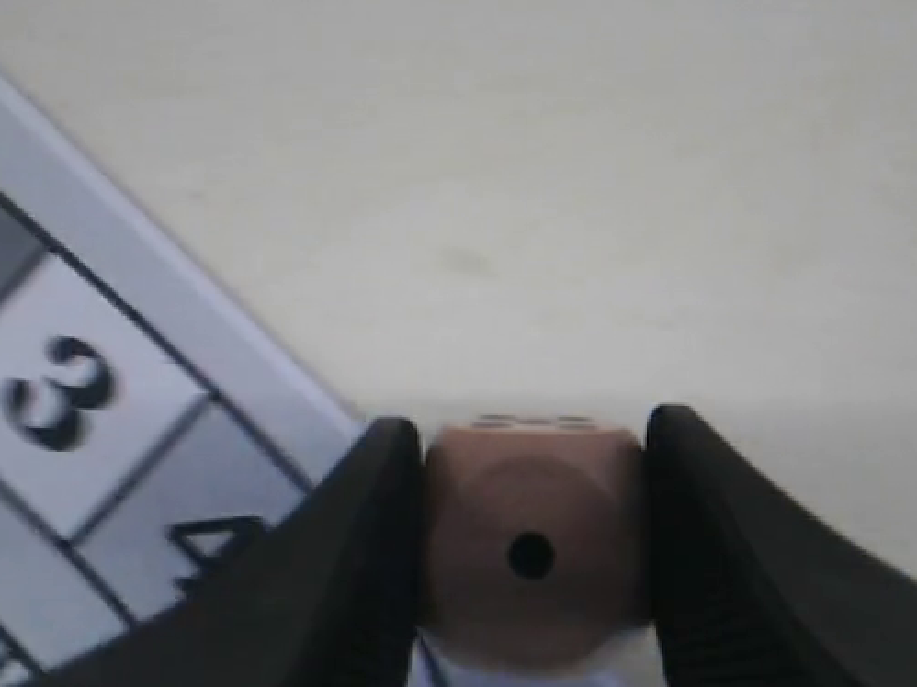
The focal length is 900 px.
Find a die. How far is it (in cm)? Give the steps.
Pixel: (532, 579)
Edge pixels: (532, 675), (538, 420)
Apparent size = √((538 - 532)² + (675 - 420)²) = 255 px
True size ≈ 2.9 cm
Depth = focal length × true size / apparent size = 900 × 2.9 / 255 = 10.2 cm
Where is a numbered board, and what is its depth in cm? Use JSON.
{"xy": [113, 432], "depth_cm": 19.3}
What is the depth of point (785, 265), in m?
0.201
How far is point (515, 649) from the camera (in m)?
0.103
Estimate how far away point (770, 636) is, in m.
0.064
